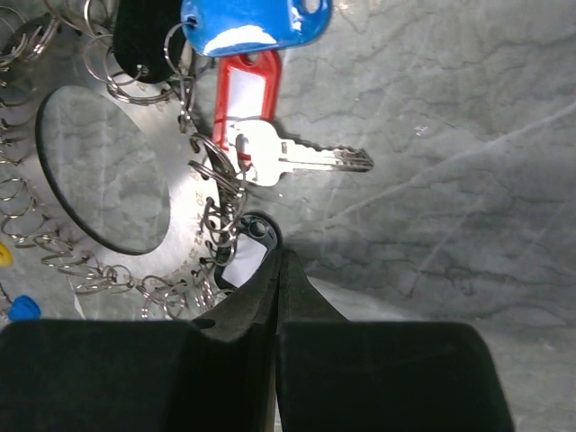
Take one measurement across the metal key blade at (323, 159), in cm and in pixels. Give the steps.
True size ≈ 3.3 cm
Edges: (281, 154), (372, 165)
Size in pixels = √((372 − 281)² + (165 − 154)²) = 92 px
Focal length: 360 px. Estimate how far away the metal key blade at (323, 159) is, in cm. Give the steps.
Distance from the camera = focal length × true size / size in pixels = 360 × 3.3 / 92 = 12.9 cm
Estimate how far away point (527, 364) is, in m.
0.13
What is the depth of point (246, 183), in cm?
14.2
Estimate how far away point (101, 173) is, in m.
0.17
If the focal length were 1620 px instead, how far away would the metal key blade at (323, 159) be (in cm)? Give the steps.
Distance from the camera = focal length × true size / size in pixels = 1620 × 3.3 / 92 = 58.1 cm
